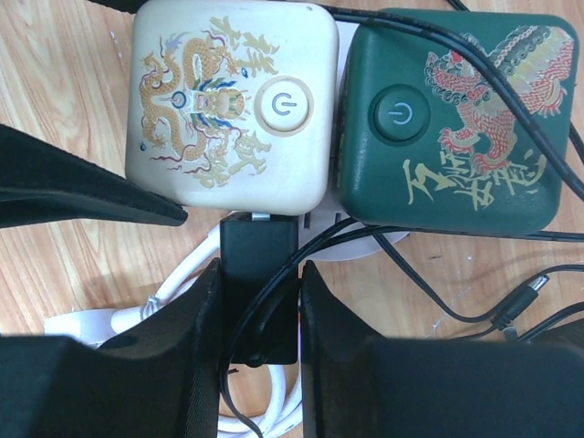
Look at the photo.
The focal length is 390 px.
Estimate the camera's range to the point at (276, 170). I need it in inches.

4.1 inches.

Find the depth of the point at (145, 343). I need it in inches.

2.8 inches.

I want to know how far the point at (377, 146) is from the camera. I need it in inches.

4.0 inches.

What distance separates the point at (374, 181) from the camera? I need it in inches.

4.0 inches.

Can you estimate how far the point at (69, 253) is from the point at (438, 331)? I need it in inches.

7.8 inches.

